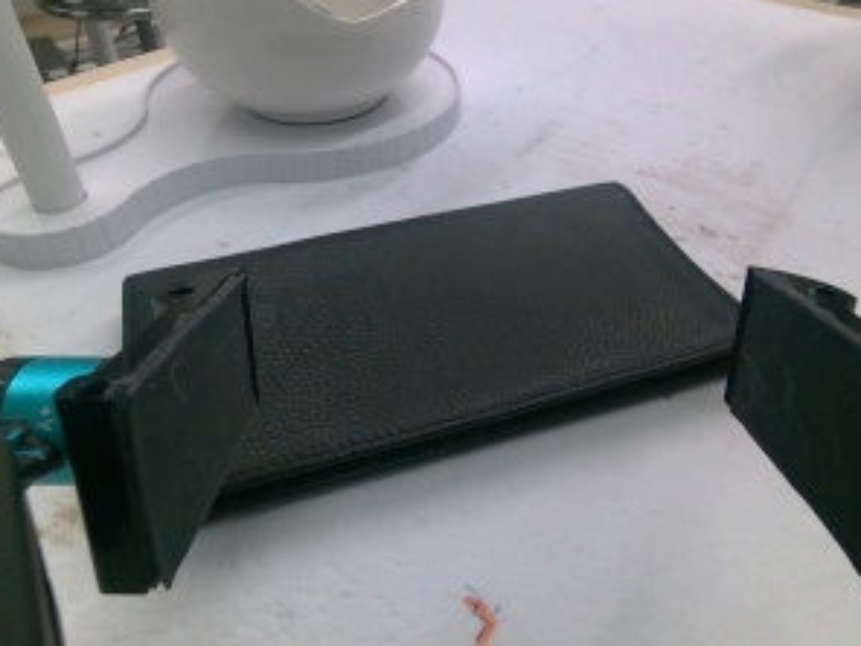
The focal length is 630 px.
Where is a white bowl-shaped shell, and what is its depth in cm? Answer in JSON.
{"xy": [298, 27], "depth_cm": 24.9}
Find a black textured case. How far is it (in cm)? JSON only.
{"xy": [455, 327], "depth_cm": 19.3}
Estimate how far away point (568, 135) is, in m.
0.34
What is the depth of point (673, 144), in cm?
32.9
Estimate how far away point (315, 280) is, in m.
0.21
